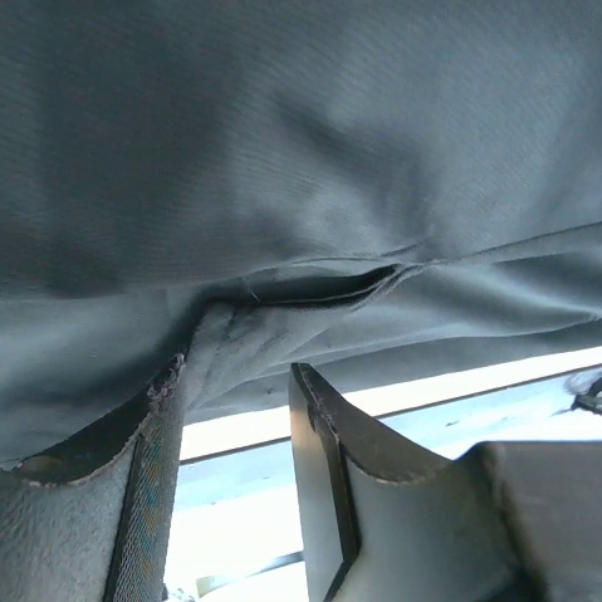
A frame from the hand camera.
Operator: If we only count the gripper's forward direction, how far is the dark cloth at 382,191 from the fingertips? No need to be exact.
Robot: Roughly 2 centimeters.
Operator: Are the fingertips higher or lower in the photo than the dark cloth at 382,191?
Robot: Lower.
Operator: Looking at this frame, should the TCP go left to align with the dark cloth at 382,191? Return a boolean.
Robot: False
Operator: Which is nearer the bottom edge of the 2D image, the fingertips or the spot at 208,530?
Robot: The spot at 208,530.
